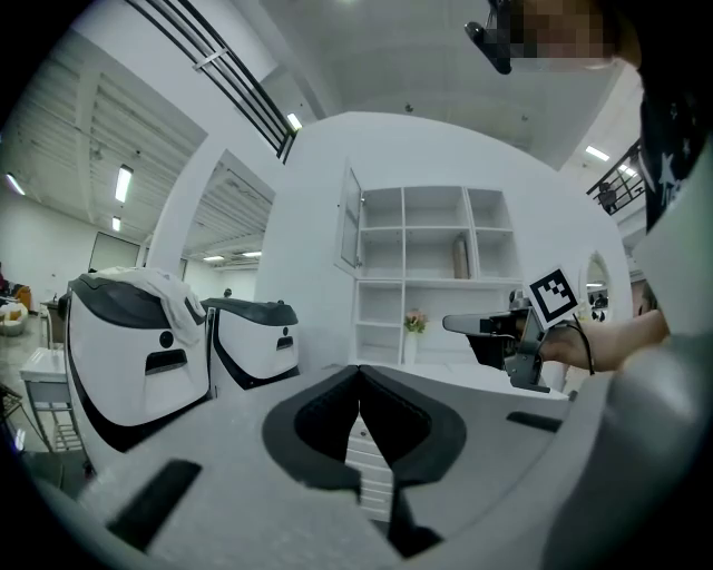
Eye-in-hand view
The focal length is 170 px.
<question>Give the depth of point [284, 224] relative to the camera. Measure in feet. Digits only.</question>
<answer>5.2</answer>
<question>I want the depth gap: how far behind point [435, 203] is point [236, 196]? Measure in feet. Digits only.</question>
<answer>3.0</answer>
<question>So how far away from us is point [381, 343] in this picture? Measure in feet. Digits only.</question>
<answer>3.7</answer>
<question>Measure point [381, 343] to point [234, 219], straight line. Measure in feet. Digits only.</question>
<answer>10.5</answer>
<question>Am I right that point [234, 219] is closer to the camera than point [432, 255], or not?</question>
<answer>no</answer>
<question>Along the viewing direction, how far away is point [460, 149]? Measure in feet. Digits only.</question>
<answer>4.0</answer>
